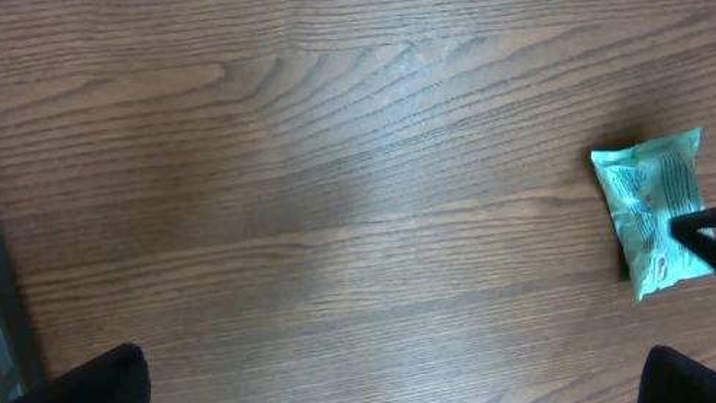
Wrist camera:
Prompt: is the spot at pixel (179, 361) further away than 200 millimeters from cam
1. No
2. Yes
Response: 2

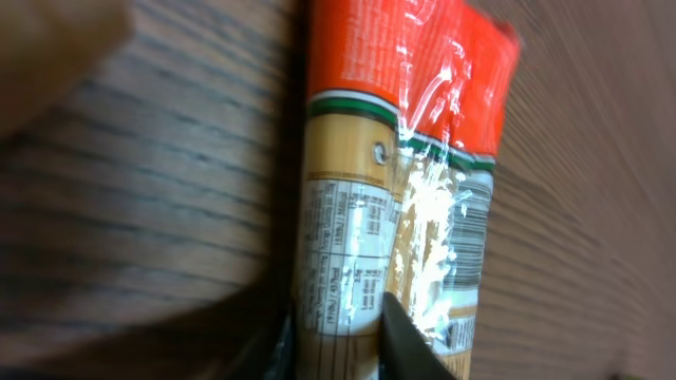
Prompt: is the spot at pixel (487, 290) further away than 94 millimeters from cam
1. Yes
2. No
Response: 1

